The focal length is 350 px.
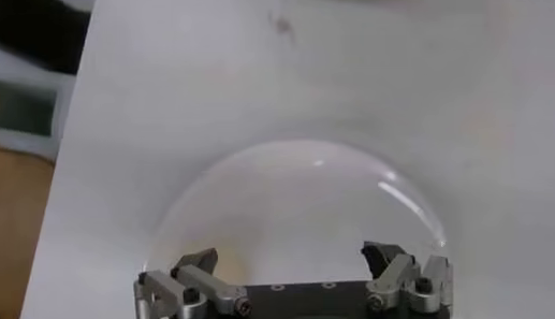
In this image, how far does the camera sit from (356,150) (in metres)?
0.39

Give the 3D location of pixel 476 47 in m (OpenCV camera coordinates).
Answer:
(0.234, -0.131, 0.422)

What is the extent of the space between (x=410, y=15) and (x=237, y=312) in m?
0.40

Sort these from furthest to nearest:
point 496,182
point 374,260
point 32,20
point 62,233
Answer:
1. point 32,20
2. point 496,182
3. point 62,233
4. point 374,260

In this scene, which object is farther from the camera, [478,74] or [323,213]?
[478,74]

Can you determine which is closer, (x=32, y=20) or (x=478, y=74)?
(x=478, y=74)

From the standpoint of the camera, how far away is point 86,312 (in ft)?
1.14

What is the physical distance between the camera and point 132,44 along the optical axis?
39.4 centimetres

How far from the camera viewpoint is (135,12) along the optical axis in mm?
399

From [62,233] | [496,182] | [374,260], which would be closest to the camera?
[374,260]

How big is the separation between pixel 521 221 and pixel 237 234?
31.5cm

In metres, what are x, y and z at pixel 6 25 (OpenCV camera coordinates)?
(-0.560, -0.277, 0.726)

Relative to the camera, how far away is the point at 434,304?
0.14 m

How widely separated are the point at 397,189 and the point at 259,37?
0.752ft

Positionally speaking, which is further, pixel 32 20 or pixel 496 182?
pixel 32 20

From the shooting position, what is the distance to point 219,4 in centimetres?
40.8

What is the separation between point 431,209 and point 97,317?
368 mm

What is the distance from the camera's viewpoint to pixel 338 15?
417mm

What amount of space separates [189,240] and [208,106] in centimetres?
14.4

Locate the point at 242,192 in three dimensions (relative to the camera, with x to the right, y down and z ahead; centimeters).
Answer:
(-3.7, 3.5, 37.1)

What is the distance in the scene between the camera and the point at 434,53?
1.370ft

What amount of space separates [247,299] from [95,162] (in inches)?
11.52

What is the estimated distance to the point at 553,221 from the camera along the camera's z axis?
1.295 ft
